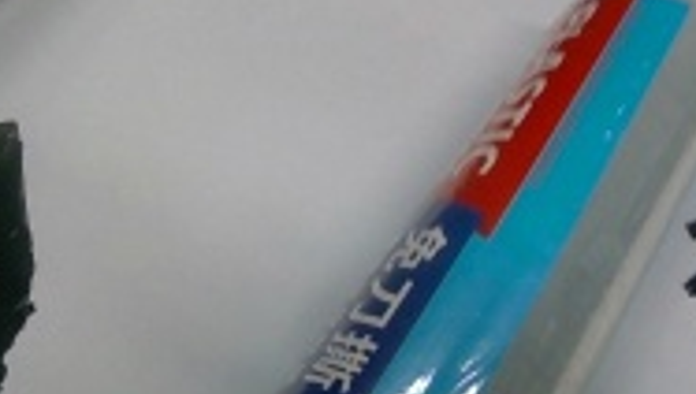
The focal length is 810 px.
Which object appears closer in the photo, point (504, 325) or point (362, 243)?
point (504, 325)

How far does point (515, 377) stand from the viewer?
180 mm

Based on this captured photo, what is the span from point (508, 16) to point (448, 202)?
5.43 inches

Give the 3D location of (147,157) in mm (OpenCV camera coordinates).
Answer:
(-68, -13, 269)

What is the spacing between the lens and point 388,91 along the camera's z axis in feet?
0.96

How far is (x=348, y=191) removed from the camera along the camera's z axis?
26.8cm

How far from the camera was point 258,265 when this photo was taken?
9.83 inches

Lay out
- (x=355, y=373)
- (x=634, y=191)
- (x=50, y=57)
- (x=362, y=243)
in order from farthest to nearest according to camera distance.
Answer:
(x=50, y=57) → (x=362, y=243) → (x=634, y=191) → (x=355, y=373)

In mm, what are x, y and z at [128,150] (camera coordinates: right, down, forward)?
(-75, -16, 270)

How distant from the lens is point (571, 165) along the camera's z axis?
0.21 meters

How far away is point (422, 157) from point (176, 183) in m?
0.08

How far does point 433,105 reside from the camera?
0.29m

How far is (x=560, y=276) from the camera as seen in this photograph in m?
0.19

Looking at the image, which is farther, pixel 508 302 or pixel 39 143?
pixel 39 143

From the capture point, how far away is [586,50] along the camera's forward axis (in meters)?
0.23

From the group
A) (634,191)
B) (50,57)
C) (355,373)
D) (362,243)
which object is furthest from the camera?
(50,57)

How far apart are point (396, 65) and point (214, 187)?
85 mm

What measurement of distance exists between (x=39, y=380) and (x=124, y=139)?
0.09 m

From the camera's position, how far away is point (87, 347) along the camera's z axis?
23.1 centimetres

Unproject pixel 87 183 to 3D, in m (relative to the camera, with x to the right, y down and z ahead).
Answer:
(-0.086, -0.004, 0.261)

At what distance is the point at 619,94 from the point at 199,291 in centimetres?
13.2

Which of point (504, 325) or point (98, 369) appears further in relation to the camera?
point (98, 369)

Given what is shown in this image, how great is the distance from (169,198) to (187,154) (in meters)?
0.02
